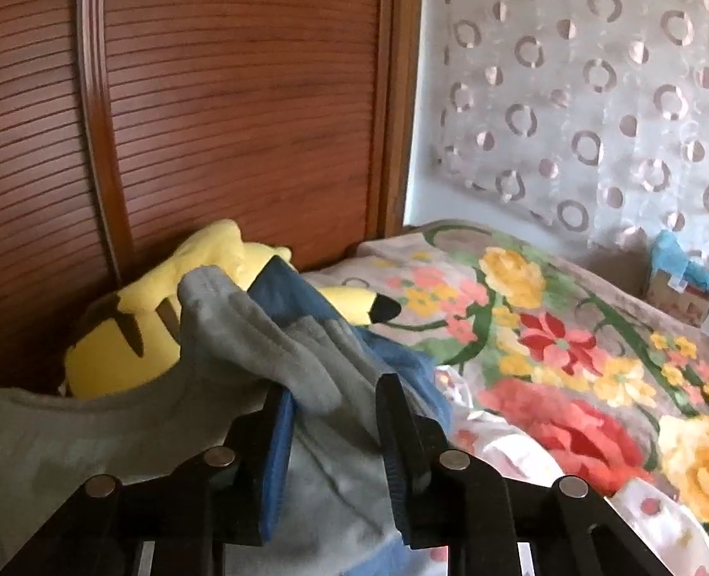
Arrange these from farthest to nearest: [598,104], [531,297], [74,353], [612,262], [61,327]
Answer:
[612,262], [598,104], [531,297], [61,327], [74,353]

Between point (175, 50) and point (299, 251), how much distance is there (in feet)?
1.83

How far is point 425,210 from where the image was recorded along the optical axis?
212.0 cm

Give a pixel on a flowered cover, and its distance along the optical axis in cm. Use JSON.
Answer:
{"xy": [571, 356], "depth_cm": 77.6}

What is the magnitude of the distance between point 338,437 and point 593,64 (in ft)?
5.67

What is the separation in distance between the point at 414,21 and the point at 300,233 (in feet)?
4.46

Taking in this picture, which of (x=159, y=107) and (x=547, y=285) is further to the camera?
(x=547, y=285)

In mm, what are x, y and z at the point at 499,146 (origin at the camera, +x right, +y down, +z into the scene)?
(677, -646, 1676)

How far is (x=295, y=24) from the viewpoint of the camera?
661 millimetres

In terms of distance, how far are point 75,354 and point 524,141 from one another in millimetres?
1780

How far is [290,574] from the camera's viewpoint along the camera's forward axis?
119 mm

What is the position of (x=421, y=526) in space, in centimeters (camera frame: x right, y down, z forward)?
(1.4, 4.9, 7.1)

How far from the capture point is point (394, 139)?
105.6 cm

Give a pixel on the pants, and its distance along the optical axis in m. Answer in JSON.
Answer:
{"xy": [268, 330], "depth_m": 0.132}

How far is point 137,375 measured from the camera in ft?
1.34

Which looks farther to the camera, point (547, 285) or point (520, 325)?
point (547, 285)

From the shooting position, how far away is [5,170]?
1.365ft

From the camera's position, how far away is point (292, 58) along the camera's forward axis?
2.292 ft

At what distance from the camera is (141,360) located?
0.42 metres
